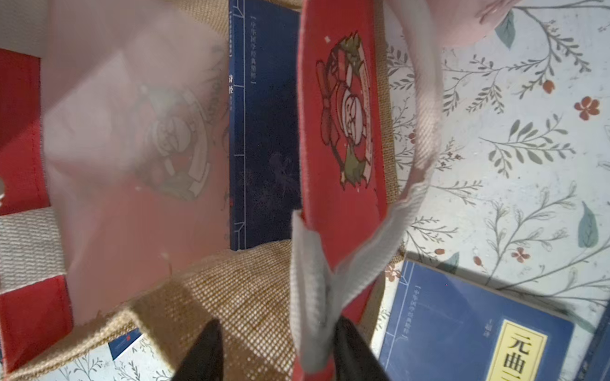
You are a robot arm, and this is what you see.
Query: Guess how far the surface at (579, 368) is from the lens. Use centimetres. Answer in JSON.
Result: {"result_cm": 28.8}
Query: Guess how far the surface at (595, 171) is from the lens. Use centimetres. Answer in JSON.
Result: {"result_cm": 27.3}
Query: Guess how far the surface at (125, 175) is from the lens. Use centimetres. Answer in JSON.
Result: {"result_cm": 21.5}
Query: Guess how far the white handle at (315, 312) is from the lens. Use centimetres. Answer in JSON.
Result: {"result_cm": 9.0}
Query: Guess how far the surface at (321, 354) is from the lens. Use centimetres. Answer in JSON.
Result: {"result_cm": 9.1}
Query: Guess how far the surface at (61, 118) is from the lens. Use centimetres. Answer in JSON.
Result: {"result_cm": 17.9}
